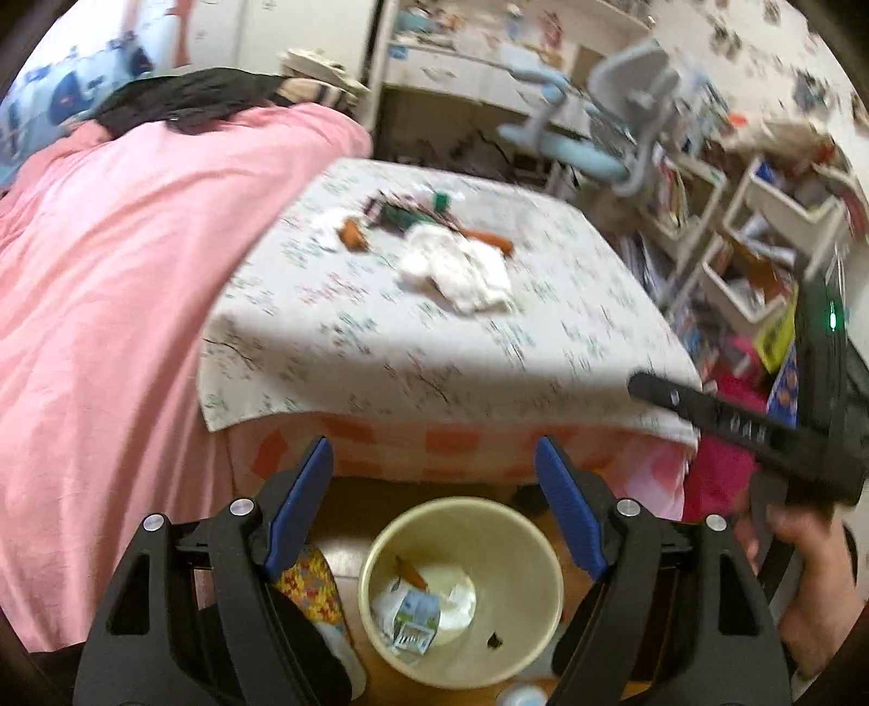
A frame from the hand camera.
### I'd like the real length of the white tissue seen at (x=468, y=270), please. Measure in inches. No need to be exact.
Roughly 4 in.

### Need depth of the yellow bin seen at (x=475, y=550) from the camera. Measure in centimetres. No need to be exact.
Roughly 43 cm.

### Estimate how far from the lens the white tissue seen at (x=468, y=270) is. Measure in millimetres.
About 278 mm from the camera.

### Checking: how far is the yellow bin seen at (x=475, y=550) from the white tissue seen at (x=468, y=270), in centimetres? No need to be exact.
Straight line: 39 cm.

